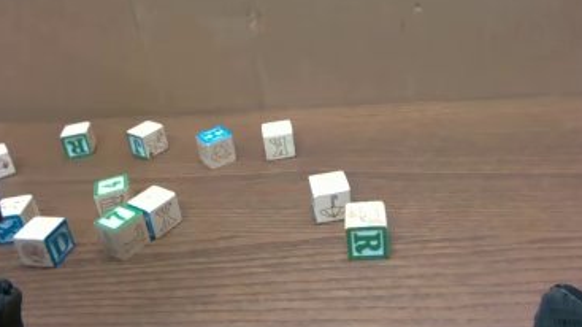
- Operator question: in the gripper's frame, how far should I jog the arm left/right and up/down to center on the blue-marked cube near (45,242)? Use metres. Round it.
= 0.20 left, then 0.19 down
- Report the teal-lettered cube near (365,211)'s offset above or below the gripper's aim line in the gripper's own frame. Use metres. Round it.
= 0.15 down
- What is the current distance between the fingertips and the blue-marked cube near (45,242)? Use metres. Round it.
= 0.38
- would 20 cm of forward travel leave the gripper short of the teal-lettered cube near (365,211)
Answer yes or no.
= Yes
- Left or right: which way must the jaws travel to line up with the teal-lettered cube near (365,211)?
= right
